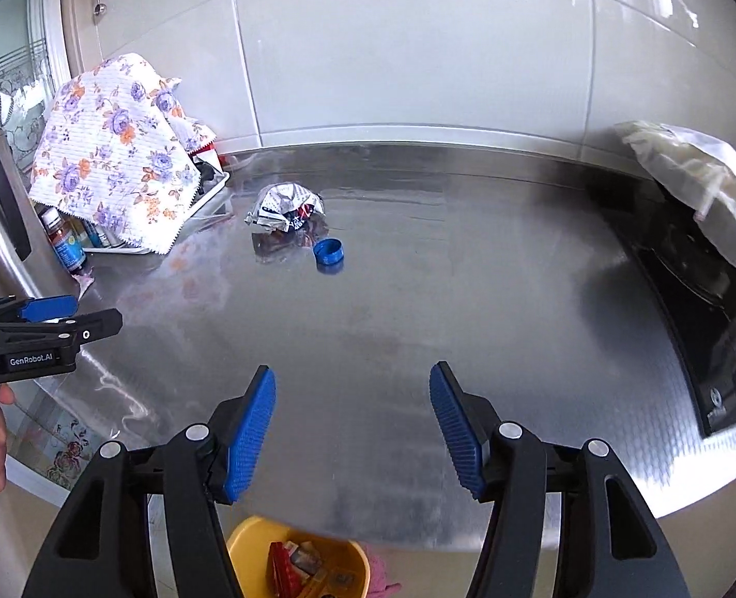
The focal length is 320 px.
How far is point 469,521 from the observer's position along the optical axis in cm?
15.8

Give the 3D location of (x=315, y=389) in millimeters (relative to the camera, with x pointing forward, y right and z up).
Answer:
(237, -41, -71)

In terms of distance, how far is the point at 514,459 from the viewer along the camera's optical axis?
0.06 metres

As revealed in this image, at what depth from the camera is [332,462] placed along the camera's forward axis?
0.640ft

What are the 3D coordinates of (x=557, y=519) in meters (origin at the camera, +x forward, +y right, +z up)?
(0.146, 0.128, -0.148)

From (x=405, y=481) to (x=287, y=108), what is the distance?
0.57m

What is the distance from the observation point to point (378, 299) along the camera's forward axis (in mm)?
304

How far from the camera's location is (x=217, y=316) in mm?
300

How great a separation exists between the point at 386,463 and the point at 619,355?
235 mm

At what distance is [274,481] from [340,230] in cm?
29.9

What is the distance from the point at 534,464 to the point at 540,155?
547 mm

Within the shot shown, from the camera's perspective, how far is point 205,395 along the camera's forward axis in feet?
0.77

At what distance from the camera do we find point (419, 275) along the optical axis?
32.3 cm

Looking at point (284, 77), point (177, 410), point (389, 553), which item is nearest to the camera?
point (389, 553)

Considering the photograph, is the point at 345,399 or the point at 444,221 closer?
the point at 345,399

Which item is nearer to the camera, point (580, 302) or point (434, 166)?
point (580, 302)

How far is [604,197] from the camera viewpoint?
17.64 inches

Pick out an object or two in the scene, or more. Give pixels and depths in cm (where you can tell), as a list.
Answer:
- stove [692, 301]
- pale cloth [692, 170]
- wrapper [283, 205]: 37.9 cm
- bin [253, 553]
